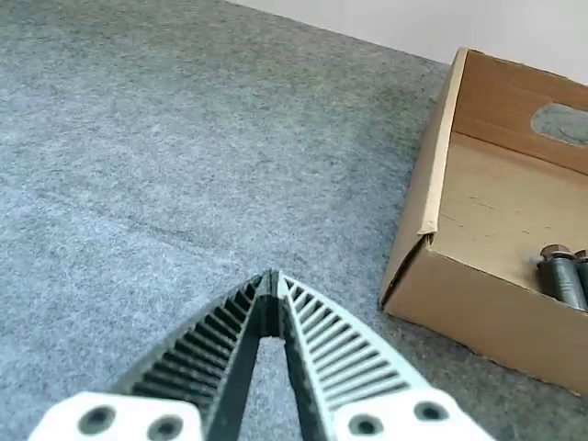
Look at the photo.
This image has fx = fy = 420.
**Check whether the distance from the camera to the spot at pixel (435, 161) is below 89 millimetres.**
No.

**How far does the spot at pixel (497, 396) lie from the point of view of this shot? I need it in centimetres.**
Close to 19.2 centimetres.

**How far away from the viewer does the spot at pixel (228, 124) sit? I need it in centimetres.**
About 27.6 centimetres.

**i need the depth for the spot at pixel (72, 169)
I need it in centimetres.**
Looks like 23.5 centimetres.

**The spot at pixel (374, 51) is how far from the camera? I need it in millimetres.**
It's roughly 372 millimetres from the lens.

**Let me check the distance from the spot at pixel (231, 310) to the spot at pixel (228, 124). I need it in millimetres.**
roughly 187 millimetres

